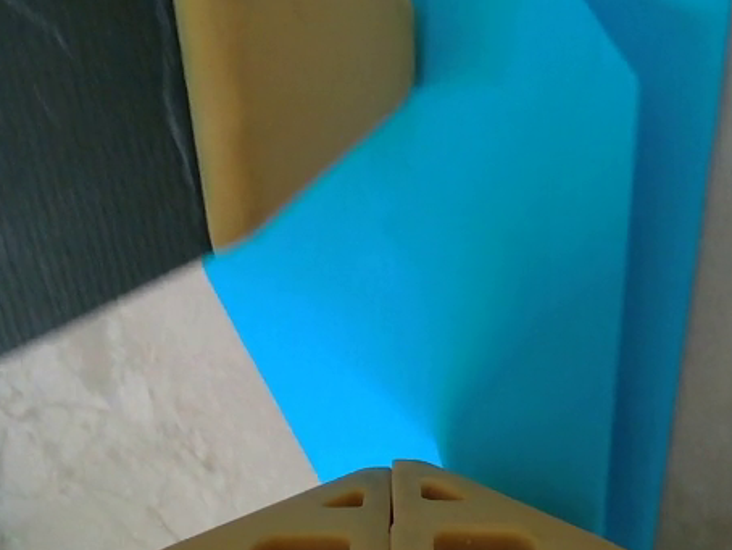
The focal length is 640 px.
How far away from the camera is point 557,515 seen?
0.095m

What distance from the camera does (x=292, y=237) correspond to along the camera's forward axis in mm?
120

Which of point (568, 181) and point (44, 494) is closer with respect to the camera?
point (568, 181)

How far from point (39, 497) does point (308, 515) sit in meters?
0.247

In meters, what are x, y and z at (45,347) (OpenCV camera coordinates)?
(-0.110, 0.025, 0.222)

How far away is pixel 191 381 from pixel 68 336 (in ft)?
0.226

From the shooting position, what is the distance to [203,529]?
0.580ft

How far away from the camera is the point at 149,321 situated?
16.7cm

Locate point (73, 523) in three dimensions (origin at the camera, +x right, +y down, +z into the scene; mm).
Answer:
(-114, 97, 253)

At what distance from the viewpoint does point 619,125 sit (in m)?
0.074

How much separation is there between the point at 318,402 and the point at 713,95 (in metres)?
0.089

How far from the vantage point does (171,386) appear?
16.8 centimetres

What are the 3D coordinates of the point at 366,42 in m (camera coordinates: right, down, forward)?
(0.000, -0.028, 0.077)

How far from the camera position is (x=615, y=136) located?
0.244 ft

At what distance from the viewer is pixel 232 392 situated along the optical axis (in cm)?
14.8

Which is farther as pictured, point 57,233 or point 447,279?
point 447,279

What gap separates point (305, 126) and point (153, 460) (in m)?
0.145

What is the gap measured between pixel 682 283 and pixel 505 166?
27mm

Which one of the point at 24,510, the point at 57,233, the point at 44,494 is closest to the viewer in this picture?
the point at 57,233

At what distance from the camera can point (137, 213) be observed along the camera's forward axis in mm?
66

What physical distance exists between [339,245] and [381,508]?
0.049 metres

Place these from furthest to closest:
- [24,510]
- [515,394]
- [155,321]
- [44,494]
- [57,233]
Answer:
[24,510] → [44,494] → [155,321] → [515,394] → [57,233]

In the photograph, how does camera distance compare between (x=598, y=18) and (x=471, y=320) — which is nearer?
(x=598, y=18)
